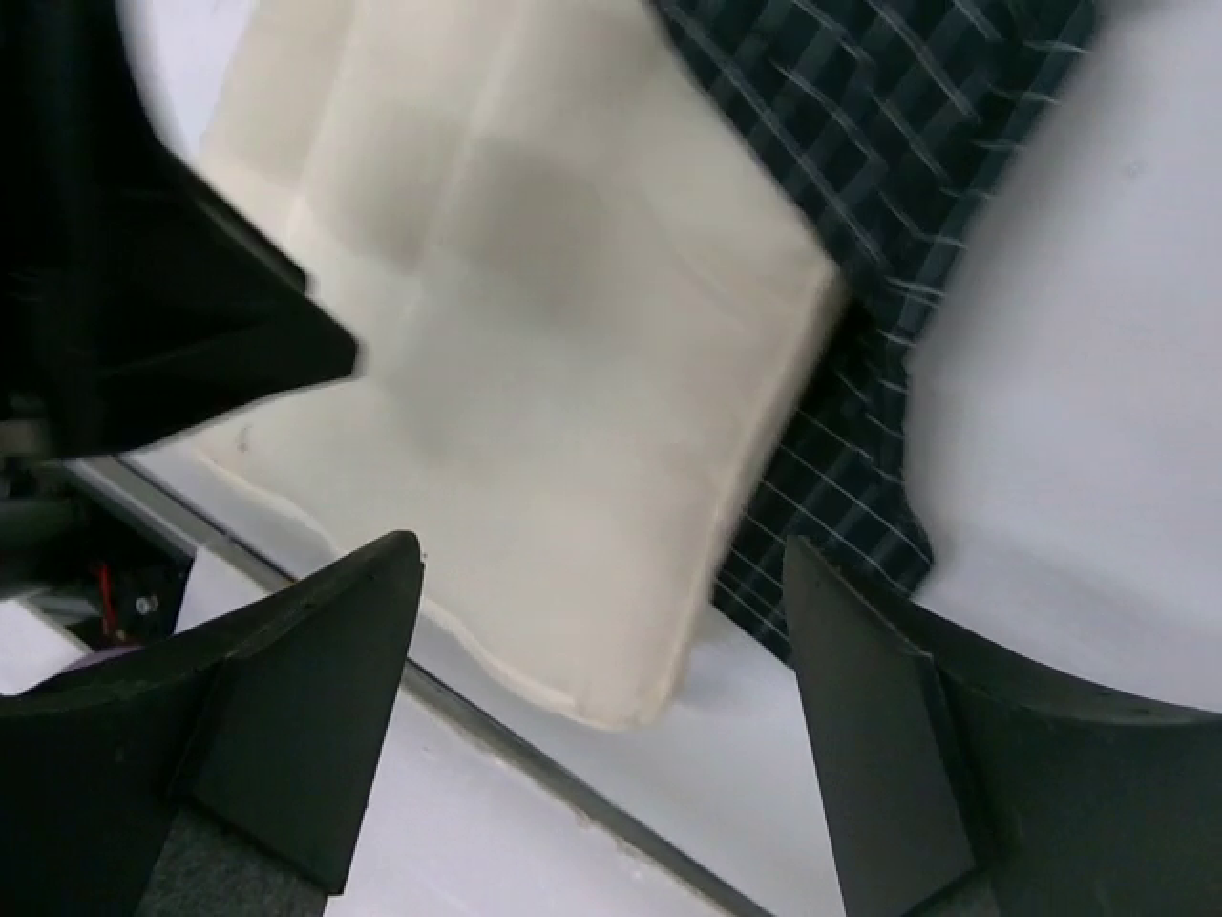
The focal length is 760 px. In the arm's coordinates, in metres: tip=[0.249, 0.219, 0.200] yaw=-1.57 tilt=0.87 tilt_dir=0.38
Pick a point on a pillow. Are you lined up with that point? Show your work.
Pillow: at (537, 472)
Spot straight below the gripper: (778, 471)
Gap right in the picture: about -0.080 m
Gap up in the picture: about 0.001 m
Picture right, in the arm's axes = (cos(yaw), sin(yaw)) = (cos(-1.57), sin(-1.57)) = (0.001, -1.000)
Picture up, in the arm's axes = (-sin(yaw), cos(yaw)) = (1.000, 0.001)
Move = gap right * picture right + gap up * picture up = -0.080 * (0.001, -1.000) + 0.001 * (1.000, 0.001) = (0.001, 0.080) m
Target = tip + move = (0.249, 0.219) + (0.001, 0.080) = (0.250, 0.299) m
Distance to move = sqrt(0.001^2 + 0.080^2) = 0.080 m
Lined up (within 0.02 m)? 0.080 >= 0.02, so no
